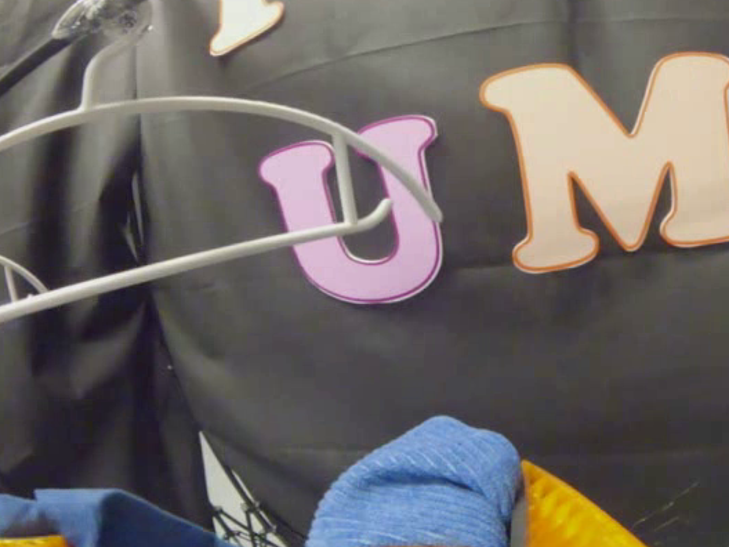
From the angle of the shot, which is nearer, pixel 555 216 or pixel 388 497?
pixel 388 497

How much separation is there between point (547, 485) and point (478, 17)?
64.9 centimetres

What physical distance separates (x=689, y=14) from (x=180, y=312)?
102.3 centimetres

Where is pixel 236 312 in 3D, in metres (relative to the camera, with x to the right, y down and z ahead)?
(-0.238, 0.077, 0.786)

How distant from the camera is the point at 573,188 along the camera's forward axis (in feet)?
1.699

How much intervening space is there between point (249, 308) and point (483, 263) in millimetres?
425

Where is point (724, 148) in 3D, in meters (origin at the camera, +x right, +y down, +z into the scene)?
(0.451, -0.199, 0.412)

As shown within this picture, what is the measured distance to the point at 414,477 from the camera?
0.114 m

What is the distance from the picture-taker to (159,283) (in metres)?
0.825

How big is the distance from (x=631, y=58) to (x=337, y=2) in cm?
47.5

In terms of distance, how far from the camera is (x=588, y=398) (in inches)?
22.35

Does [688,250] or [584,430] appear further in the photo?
[584,430]

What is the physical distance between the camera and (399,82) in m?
0.592

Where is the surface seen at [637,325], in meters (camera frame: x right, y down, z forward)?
(0.371, 0.082, 0.520)

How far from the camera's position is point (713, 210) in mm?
441

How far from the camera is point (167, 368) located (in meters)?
0.841

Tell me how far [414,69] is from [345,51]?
0.128 m

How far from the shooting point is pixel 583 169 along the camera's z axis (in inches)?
19.87

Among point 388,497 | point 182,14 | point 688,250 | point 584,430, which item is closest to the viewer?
point 388,497

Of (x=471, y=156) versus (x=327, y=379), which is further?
(x=327, y=379)

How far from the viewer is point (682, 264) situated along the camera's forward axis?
1.566 ft

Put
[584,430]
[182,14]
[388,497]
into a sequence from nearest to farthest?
[388,497]
[584,430]
[182,14]

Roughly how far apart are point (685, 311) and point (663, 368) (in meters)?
0.103
